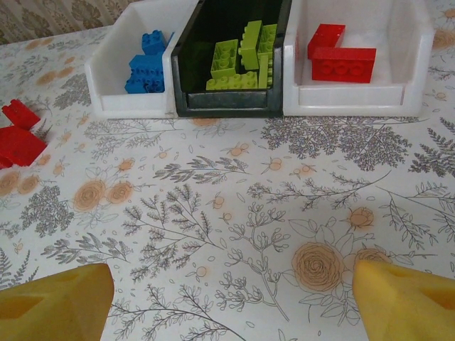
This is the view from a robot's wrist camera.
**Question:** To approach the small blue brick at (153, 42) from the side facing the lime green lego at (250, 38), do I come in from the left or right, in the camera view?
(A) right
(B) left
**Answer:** A

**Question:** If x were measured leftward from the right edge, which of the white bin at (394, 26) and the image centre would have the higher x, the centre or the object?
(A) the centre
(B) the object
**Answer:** A

